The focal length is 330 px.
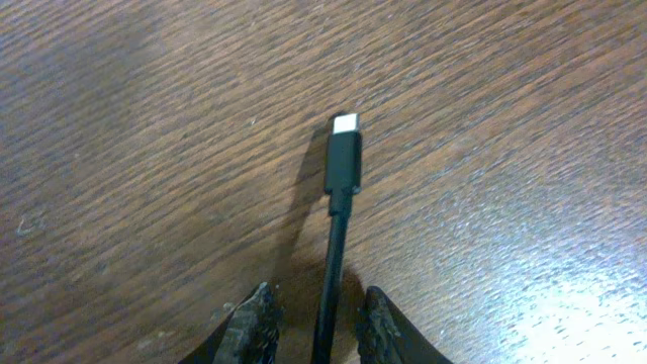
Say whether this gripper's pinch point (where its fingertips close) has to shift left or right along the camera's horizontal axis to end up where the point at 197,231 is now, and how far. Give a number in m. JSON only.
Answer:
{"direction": "left", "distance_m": 0.039}

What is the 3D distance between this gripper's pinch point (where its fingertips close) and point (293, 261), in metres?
0.015

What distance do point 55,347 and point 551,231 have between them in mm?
159

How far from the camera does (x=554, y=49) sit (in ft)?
0.352

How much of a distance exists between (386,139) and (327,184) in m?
0.026

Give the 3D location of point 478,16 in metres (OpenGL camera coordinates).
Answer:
(0.053, 0.055, -0.109)

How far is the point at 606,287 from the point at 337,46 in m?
0.113

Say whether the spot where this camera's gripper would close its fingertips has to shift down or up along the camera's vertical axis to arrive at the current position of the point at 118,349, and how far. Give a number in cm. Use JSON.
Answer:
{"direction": "down", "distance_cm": 1.8}

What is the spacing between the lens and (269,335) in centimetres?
9.4

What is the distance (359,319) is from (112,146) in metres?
0.097

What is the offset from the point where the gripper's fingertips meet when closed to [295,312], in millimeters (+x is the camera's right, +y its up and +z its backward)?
(-8, -6, -6)

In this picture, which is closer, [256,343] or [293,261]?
[256,343]

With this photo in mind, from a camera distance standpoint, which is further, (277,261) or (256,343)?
(277,261)

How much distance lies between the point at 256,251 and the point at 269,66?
0.061 m

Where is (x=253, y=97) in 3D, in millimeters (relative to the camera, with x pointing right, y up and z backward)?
(-22, 28, -108)

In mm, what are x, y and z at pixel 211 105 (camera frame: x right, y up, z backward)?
(-36, 25, -108)

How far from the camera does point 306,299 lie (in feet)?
0.332

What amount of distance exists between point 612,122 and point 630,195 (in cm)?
2.4

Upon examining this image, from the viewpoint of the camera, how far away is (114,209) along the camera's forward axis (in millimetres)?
106

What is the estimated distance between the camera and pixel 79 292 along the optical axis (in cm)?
10.3

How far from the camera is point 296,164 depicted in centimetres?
10.6

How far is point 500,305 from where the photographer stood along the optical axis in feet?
0.327

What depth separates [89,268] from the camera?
0.342ft

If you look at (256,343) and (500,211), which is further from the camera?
(500,211)

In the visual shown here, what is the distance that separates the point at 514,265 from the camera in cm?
10.1
